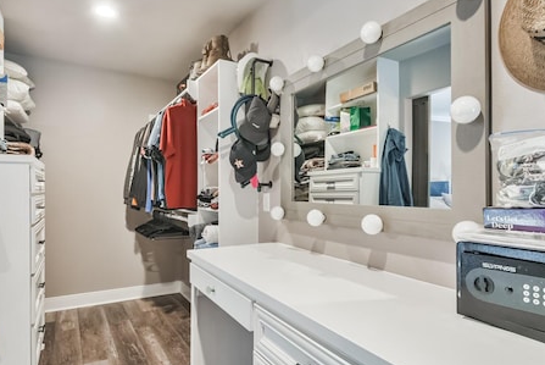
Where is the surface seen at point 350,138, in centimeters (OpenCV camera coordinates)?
(34, -19, 155)

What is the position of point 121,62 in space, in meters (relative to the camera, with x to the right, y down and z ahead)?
(-1.47, -1.15, 3.29)

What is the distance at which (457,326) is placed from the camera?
0.82m

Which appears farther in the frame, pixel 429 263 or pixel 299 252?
pixel 299 252

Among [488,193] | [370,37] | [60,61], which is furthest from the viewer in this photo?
[60,61]

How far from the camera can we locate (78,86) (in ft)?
11.0

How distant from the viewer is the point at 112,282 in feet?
11.4

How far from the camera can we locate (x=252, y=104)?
2023 millimetres

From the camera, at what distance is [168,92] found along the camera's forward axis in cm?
384

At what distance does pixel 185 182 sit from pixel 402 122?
68.5 inches

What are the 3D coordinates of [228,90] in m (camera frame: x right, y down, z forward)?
(-0.28, -0.58, 2.20)

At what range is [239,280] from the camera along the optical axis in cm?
124

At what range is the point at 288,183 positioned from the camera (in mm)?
1935

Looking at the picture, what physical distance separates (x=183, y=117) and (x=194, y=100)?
189mm

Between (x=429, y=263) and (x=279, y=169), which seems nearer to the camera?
(x=429, y=263)

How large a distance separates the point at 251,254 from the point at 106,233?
239cm

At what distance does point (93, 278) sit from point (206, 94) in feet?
7.39

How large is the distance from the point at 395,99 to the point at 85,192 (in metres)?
3.14

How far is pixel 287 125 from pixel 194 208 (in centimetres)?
111

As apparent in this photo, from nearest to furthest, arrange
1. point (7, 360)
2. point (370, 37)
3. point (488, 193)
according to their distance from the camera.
point (488, 193) → point (370, 37) → point (7, 360)

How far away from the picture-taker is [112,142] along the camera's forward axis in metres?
3.53

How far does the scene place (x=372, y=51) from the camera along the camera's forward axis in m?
1.44

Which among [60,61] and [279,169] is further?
[60,61]
